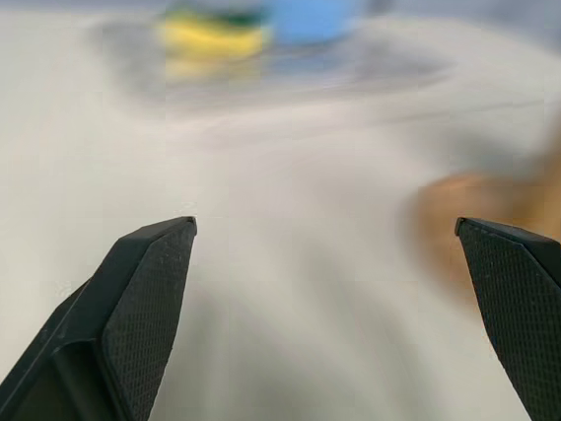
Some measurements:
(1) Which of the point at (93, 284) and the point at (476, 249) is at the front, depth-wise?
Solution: The point at (93, 284).
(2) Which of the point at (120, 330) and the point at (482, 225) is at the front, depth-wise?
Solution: The point at (120, 330).
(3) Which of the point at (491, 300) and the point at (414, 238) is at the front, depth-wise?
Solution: The point at (491, 300).
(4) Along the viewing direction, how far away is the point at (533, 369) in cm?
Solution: 7.0 centimetres.
